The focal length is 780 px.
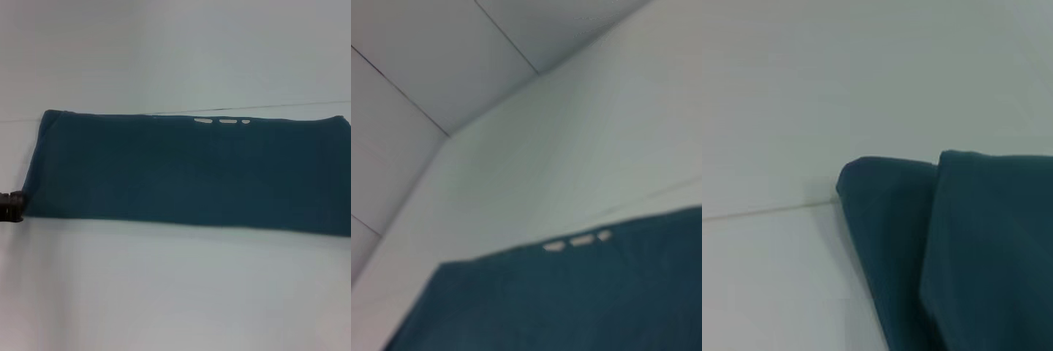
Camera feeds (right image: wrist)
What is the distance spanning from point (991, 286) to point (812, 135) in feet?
0.431

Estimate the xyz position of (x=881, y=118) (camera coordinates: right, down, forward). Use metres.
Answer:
(0.002, -0.030, 0.402)

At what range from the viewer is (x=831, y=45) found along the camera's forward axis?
0.465m

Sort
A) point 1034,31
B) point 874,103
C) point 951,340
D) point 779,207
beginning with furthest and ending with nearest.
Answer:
point 1034,31 → point 874,103 → point 779,207 → point 951,340

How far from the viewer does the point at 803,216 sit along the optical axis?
0.330 m

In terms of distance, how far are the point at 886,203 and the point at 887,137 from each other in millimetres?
59

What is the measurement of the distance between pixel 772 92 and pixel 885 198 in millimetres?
108

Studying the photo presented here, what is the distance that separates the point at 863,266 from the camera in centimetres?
30.3

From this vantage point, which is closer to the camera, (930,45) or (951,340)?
(951,340)

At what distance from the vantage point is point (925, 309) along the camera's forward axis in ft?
0.932

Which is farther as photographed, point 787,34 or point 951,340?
point 787,34

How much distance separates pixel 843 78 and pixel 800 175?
0.097 m

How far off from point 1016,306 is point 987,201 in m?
0.066

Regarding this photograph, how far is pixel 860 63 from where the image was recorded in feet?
1.476

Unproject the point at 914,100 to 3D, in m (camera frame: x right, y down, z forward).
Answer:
(0.020, -0.041, 0.420)

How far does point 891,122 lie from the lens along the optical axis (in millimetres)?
399

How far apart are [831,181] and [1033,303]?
0.112 metres

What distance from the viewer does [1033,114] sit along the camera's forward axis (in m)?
0.419

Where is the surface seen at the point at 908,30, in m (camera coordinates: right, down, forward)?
(0.019, -0.092, 0.494)

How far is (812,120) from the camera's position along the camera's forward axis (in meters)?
0.394

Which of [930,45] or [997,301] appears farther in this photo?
[930,45]

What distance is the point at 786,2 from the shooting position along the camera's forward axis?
1.678 feet

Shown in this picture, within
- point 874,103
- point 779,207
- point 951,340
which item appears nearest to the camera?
point 951,340
